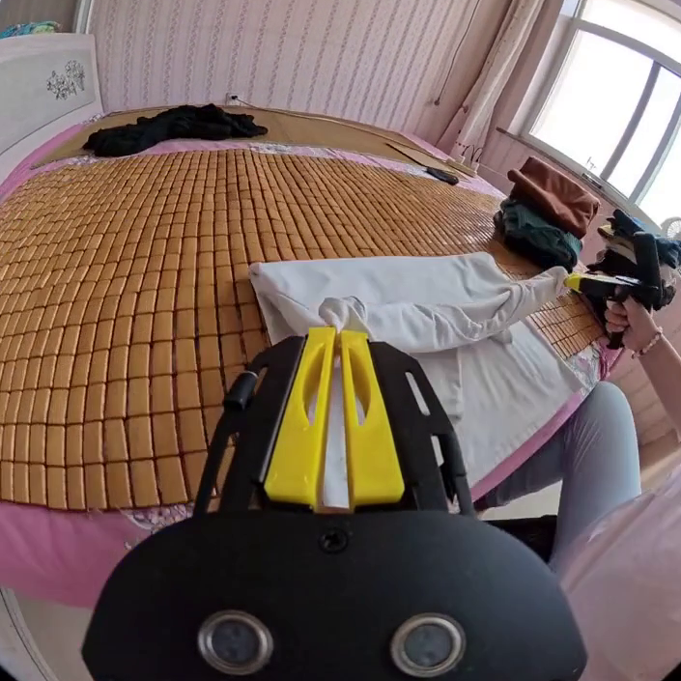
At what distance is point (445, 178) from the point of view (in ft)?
3.418

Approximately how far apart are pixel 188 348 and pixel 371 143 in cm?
138.6

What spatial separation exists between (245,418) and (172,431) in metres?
0.192

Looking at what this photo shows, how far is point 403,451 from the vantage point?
71 mm

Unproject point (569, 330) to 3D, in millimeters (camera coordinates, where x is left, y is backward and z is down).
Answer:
(-560, -523, -17)

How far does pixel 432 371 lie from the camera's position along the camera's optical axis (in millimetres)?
324

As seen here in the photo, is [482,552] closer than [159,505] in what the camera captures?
Yes

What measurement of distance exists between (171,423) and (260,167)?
67.3 cm

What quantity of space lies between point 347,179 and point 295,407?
2.603 feet

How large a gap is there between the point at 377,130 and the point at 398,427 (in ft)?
6.632

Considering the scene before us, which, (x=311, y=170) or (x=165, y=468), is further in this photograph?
(x=311, y=170)

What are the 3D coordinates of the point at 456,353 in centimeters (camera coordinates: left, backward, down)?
(-15.8, -35.1, 1.8)

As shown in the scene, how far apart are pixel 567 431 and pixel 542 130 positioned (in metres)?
2.430

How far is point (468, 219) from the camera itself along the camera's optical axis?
2.540 feet

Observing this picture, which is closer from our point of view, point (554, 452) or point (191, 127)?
point (554, 452)

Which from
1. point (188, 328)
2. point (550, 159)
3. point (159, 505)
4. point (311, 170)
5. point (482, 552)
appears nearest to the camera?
point (482, 552)

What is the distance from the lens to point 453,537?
0.151 feet

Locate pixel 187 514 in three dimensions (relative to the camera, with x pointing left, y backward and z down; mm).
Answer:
(127, -180, 146)

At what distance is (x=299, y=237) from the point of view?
1.490 ft

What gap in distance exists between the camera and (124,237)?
0.346m

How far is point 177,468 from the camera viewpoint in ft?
0.641

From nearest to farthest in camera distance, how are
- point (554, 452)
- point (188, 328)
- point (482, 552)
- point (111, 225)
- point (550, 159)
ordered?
point (482, 552), point (188, 328), point (111, 225), point (554, 452), point (550, 159)

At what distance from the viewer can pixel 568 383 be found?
39.1 centimetres
